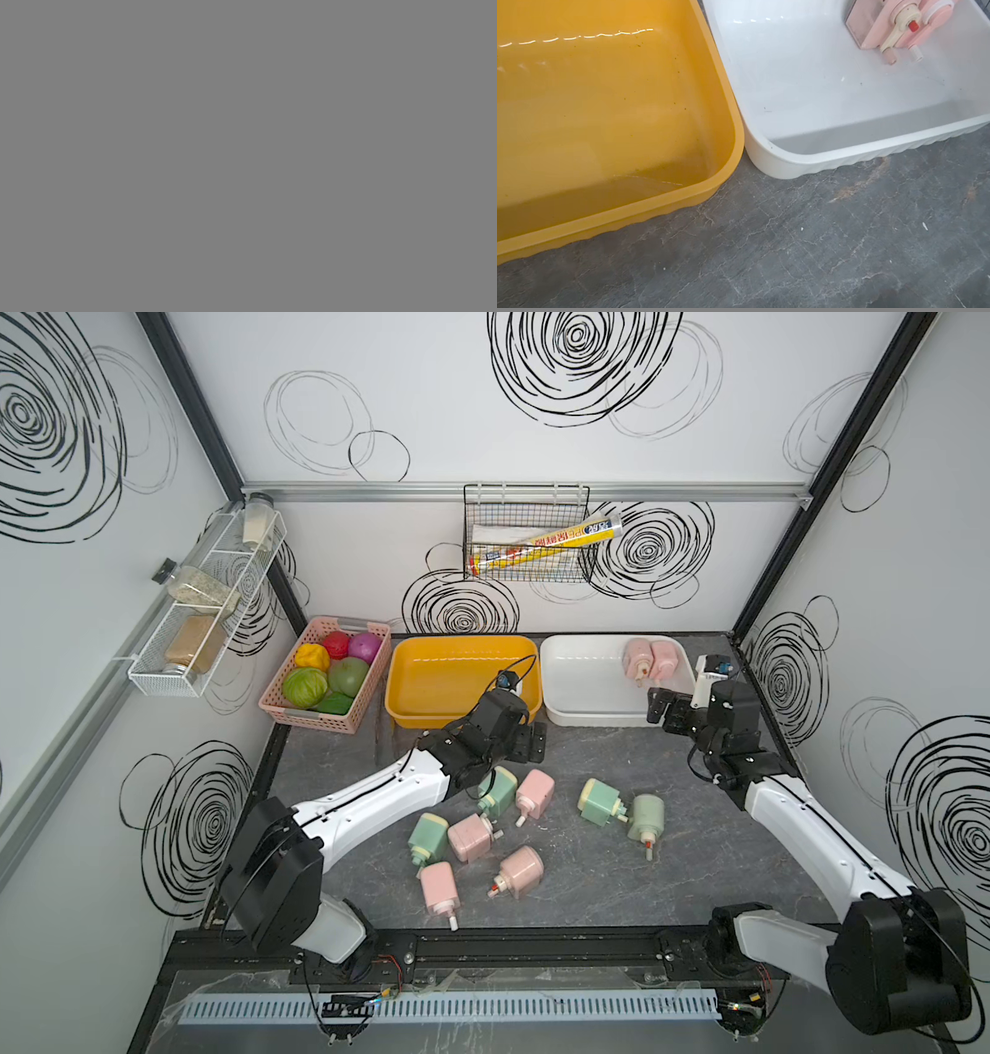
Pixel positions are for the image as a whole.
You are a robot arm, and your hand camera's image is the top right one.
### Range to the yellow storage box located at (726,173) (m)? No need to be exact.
0.23 m

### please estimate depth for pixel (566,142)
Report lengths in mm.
294 mm

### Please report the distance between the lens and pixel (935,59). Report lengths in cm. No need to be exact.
43 cm

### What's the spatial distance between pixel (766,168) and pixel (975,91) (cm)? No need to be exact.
32 cm

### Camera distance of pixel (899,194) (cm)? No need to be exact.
33 cm

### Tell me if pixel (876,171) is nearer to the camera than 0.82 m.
Yes

